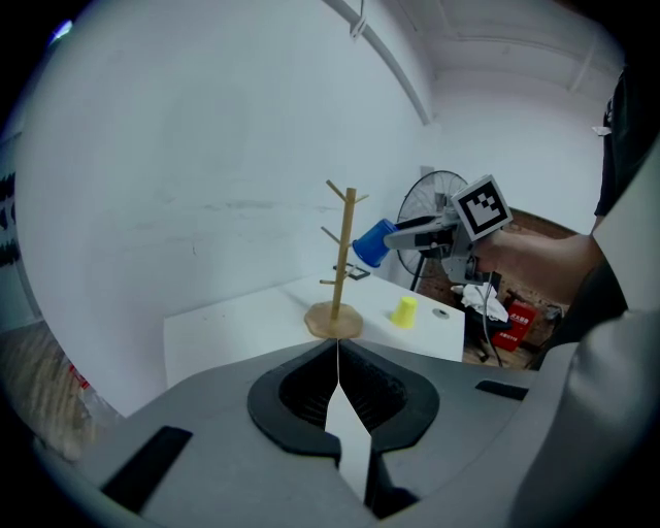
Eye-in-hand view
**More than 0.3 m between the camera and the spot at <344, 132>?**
Yes

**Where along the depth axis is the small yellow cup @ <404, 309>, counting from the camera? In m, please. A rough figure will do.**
~0.42 m

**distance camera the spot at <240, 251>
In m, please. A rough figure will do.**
~0.43 m

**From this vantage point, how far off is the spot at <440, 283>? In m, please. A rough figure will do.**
~1.73 m

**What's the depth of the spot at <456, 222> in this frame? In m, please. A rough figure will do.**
~0.17 m

